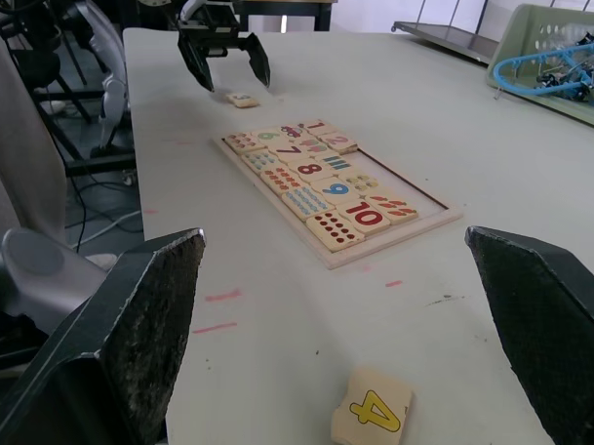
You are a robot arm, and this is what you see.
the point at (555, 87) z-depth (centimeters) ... 49.3
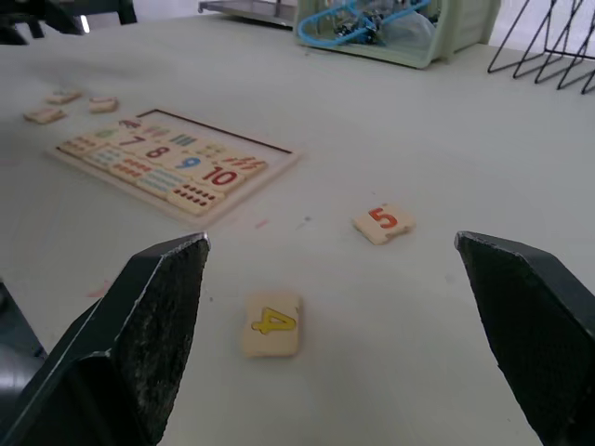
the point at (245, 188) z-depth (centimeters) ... 27.8
